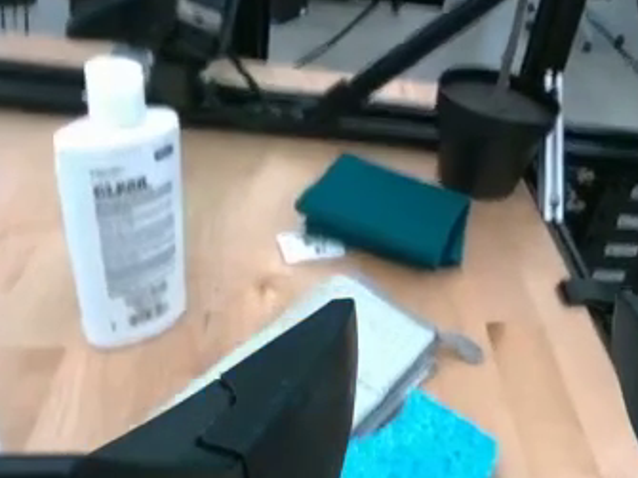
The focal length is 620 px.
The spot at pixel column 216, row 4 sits 16.5 inches from the camera.
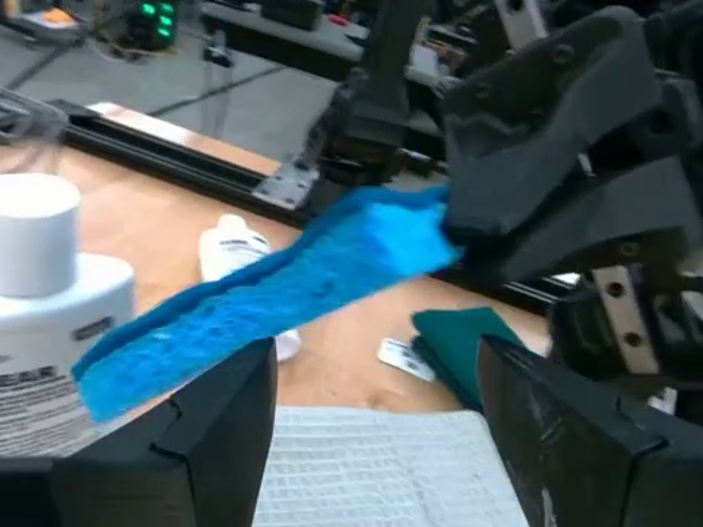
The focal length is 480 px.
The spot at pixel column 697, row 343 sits 6.7 inches from the camera.
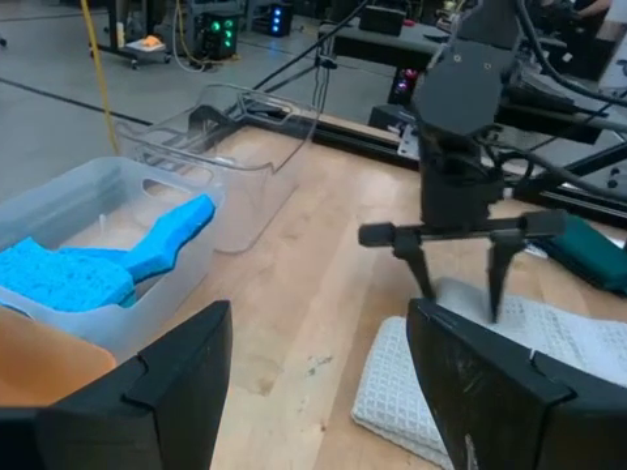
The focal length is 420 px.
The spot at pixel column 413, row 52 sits 42.5 inches from the camera.
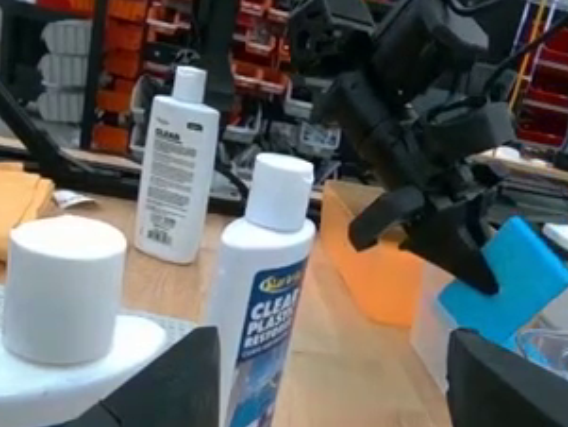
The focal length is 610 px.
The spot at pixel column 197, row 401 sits 3.1 inches from the camera.
